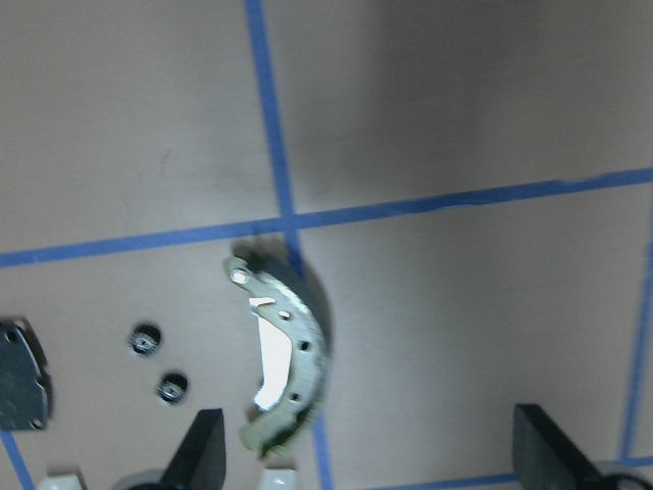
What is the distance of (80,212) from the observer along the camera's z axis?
304 millimetres

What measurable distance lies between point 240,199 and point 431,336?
0.164 m

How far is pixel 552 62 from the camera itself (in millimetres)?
275

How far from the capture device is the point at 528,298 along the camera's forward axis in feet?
1.076

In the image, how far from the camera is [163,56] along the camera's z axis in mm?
271

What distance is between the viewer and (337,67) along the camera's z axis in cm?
27.5

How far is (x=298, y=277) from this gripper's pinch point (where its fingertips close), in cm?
16.4

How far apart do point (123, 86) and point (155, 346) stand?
17.5 cm

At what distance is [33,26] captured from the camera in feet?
0.869

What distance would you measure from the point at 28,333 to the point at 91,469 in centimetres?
12.5

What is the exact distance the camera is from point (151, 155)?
291 mm

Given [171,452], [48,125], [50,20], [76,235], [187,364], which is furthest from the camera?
[171,452]

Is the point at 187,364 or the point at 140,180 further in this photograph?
the point at 187,364

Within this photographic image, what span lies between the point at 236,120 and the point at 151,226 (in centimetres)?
8.9

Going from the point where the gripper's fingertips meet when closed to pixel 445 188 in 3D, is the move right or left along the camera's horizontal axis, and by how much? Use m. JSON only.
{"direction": "right", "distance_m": 0.061}

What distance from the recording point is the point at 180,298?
1.066 feet

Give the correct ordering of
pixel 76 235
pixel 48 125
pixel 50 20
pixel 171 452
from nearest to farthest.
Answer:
pixel 50 20, pixel 48 125, pixel 76 235, pixel 171 452

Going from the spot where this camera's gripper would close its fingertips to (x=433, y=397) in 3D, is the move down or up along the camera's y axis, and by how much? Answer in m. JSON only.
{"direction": "down", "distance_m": 0.056}

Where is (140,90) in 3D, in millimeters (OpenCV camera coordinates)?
(-111, -92, 278)

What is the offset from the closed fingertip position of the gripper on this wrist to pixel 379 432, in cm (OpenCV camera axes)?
(2.6, 8.6, 20.6)

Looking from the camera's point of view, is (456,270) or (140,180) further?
(456,270)

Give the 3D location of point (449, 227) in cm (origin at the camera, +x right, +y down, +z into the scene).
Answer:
(7.9, -1.3, 30.9)

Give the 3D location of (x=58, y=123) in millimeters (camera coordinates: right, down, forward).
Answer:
(-163, -75, 284)

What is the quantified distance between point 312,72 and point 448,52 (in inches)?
3.11

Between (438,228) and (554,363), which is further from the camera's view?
(554,363)

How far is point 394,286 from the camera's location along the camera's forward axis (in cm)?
32.4

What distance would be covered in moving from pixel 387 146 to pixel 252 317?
148 millimetres
